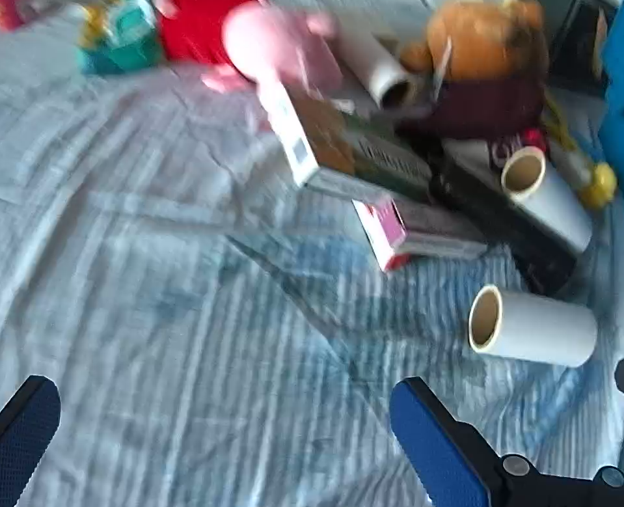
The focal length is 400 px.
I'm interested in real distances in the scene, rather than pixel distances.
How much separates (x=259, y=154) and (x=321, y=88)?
86 mm

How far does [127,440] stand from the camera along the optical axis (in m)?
0.197

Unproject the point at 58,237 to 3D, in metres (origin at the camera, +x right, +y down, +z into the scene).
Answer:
(-0.187, -0.013, 0.256)

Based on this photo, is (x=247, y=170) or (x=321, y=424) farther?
(x=247, y=170)

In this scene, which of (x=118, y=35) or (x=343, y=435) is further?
(x=118, y=35)

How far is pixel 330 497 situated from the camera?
20.2 centimetres

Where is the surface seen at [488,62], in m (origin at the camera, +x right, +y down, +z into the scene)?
(0.178, -0.178, 0.329)

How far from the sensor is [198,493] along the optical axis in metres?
0.191

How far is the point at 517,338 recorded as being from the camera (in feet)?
0.785

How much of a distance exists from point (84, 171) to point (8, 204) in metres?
0.073

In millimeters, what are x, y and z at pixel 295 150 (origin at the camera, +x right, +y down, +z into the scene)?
(-8, -61, 233)

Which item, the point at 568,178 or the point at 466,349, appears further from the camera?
the point at 568,178

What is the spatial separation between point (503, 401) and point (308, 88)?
290 millimetres

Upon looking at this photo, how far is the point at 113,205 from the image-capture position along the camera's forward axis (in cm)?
27.8

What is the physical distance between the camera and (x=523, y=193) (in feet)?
0.899

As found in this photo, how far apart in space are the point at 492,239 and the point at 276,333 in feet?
0.608

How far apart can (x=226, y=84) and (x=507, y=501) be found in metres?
0.389

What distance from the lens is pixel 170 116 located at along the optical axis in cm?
33.7

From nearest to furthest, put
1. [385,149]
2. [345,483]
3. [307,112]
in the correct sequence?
[345,483]
[307,112]
[385,149]

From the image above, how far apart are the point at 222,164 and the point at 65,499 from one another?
0.271 metres

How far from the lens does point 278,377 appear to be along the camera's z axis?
9.23 inches

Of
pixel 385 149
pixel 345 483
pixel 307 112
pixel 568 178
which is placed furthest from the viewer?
pixel 568 178

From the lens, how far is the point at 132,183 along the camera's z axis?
291mm
